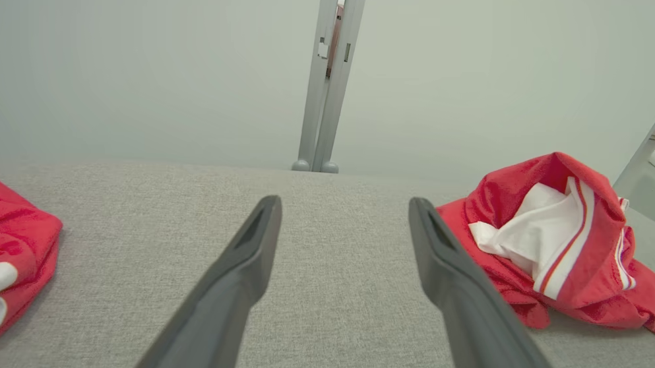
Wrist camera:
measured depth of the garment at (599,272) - 23cm.
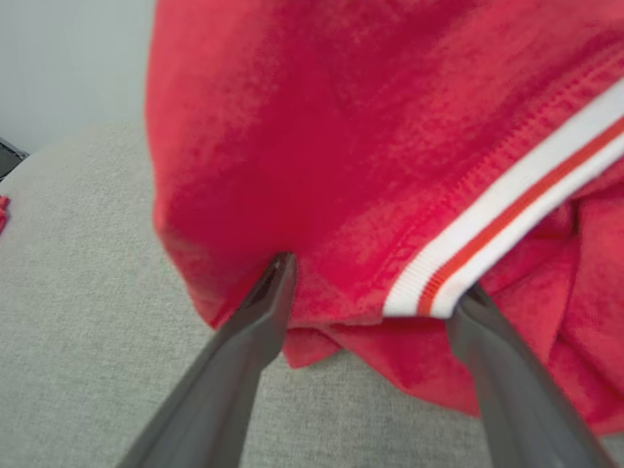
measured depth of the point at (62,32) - 67cm.
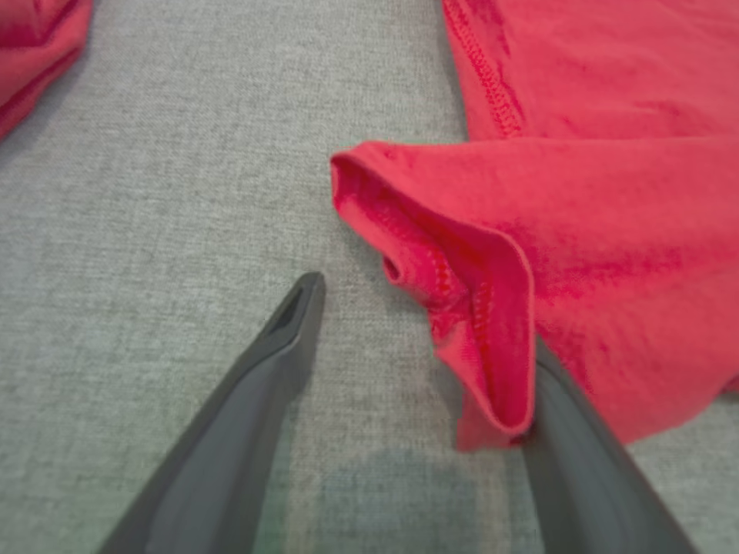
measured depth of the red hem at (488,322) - 8cm.
